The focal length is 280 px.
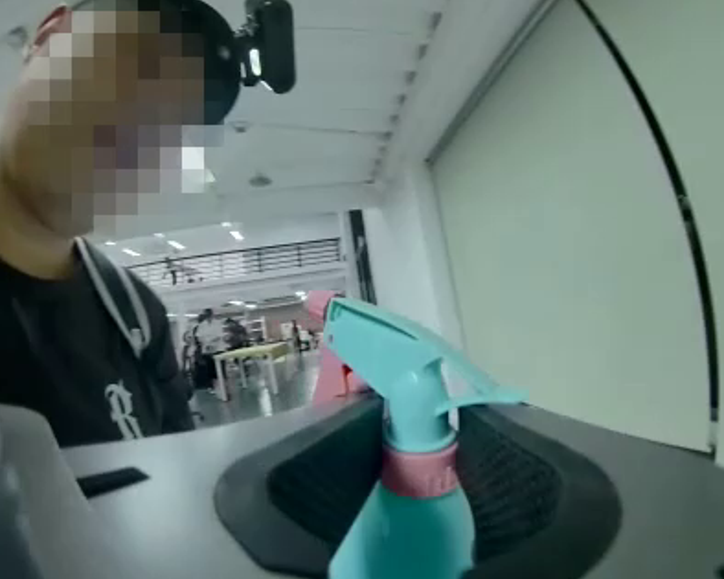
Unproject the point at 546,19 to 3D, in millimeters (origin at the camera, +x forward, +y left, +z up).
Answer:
(767, -819, 1294)

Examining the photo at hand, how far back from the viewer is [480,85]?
1.352 metres

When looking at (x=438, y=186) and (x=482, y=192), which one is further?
(x=438, y=186)

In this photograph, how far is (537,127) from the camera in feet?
3.481

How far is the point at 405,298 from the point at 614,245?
2330 mm

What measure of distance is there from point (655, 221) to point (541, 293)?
0.719 meters

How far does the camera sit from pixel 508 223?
1455 millimetres

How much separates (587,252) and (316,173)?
274.6cm

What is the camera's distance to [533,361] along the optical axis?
4.673ft

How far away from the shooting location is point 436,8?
1095 mm

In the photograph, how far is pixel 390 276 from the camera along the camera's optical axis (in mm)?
3505

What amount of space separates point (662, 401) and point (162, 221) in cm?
439.7

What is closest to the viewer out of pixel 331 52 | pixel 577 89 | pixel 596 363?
pixel 577 89

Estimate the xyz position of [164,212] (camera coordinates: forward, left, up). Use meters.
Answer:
(2.969, 2.356, 0.839)

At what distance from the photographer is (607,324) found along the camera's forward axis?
0.901 metres

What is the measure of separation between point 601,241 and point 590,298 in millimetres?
267

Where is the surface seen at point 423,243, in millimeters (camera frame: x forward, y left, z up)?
(2303, -521, 392)

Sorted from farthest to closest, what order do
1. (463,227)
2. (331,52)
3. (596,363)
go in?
(463,227)
(331,52)
(596,363)

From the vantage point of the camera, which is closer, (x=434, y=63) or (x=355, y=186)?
(x=434, y=63)

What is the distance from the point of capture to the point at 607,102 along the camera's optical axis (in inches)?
26.11

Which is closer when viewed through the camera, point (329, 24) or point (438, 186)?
point (329, 24)

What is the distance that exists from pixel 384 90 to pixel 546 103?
128.2 centimetres

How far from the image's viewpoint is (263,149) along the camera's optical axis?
238.6cm
